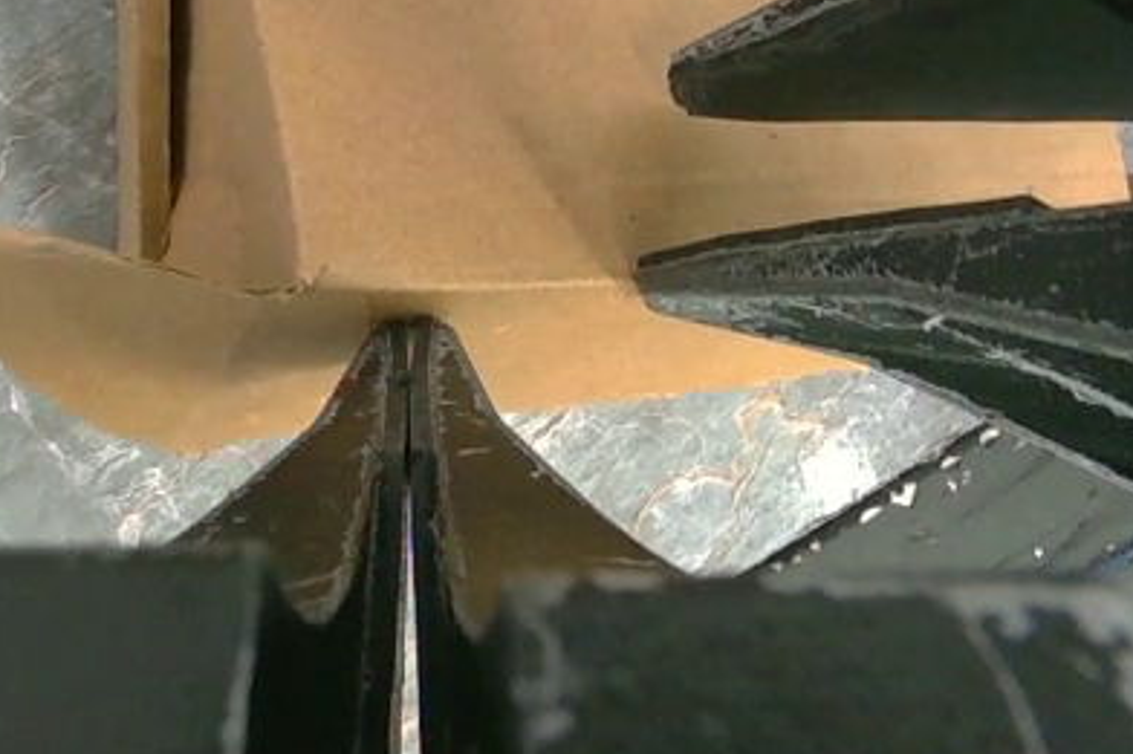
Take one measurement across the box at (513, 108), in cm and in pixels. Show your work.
Real size ≈ 16.6 cm
Endpoints: (121, 73), (1120, 163)
Size in the image = √((1120 - 121)² + (163 - 73)²) = 1003 px
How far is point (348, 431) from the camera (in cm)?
10.6
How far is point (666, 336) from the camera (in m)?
0.172
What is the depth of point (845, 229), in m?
0.123
